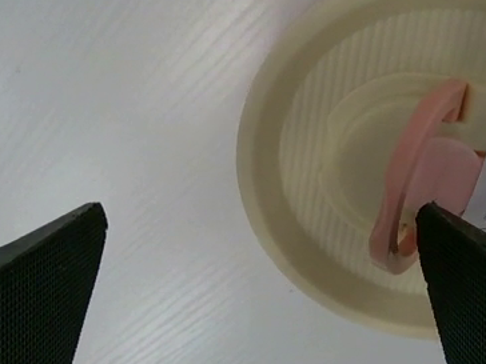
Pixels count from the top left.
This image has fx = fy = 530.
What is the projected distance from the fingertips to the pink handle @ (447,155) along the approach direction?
Approx. 0.9 cm
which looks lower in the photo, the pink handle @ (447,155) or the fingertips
The fingertips
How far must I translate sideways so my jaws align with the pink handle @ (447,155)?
Right 5.3 cm
